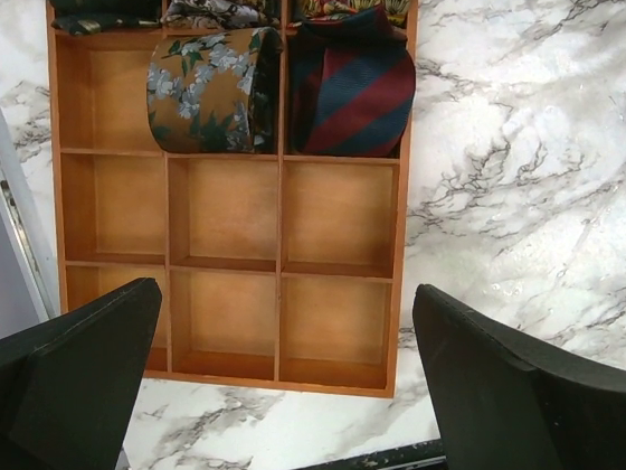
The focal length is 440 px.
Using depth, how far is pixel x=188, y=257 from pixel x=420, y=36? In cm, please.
25.1
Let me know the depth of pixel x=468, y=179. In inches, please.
13.6
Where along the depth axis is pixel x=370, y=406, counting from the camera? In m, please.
0.376
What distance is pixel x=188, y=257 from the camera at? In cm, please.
35.5
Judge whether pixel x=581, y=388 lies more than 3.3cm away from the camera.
Yep.
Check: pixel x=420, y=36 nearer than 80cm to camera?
Yep.
